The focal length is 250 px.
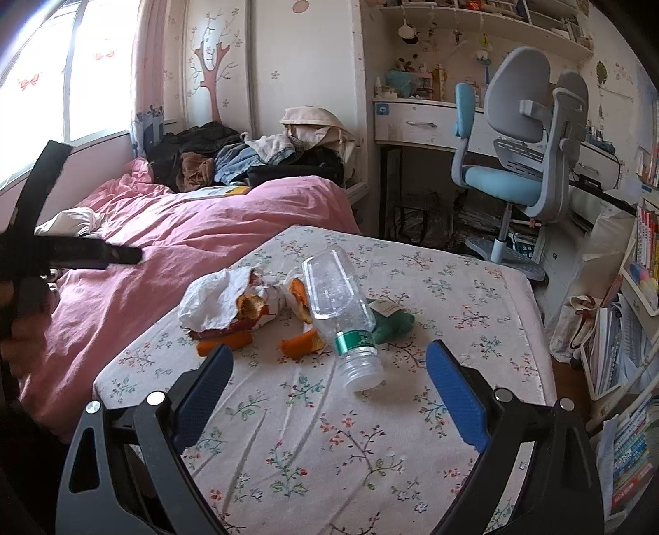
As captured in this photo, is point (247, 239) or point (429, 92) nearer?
point (247, 239)

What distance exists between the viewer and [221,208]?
52.1 centimetres

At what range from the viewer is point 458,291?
33.3cm

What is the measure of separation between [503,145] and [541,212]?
0.726ft

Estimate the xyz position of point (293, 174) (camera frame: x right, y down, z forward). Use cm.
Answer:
(-12.1, -34.8, 80.7)

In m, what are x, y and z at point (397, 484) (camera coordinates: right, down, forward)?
(0.051, 0.155, 0.137)

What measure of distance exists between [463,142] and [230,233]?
2.281 feet

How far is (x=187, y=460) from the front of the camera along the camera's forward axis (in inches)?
5.73

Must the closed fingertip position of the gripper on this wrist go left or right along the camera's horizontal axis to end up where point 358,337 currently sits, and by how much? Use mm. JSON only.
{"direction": "right", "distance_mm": 24}

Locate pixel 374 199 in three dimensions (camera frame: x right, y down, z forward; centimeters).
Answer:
(21.8, -37.7, 119.1)

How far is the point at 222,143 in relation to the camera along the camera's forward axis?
40.88 inches

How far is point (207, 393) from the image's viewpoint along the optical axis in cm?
8.1

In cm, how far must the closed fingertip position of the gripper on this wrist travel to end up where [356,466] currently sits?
11.4

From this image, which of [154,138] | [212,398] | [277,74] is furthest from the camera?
[154,138]

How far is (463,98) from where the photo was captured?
50.8cm

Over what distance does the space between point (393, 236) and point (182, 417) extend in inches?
54.50

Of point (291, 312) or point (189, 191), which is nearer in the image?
point (291, 312)

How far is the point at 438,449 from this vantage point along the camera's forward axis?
15.7 centimetres

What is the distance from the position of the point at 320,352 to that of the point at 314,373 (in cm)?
2.8

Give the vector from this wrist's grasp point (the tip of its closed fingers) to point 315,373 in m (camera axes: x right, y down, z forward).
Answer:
(-0.015, 0.059, 0.109)

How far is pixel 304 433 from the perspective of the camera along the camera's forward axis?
0.596 ft

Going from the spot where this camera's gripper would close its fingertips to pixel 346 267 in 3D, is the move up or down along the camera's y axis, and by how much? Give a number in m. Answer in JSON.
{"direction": "up", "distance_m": 0.047}

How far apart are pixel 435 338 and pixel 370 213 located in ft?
3.318

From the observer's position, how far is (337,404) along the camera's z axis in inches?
8.15

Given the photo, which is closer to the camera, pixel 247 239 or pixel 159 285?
pixel 159 285

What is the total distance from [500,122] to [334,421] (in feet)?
2.506

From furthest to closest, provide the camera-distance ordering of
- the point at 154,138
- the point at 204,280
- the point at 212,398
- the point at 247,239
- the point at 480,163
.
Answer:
the point at 154,138 → the point at 480,163 → the point at 247,239 → the point at 204,280 → the point at 212,398
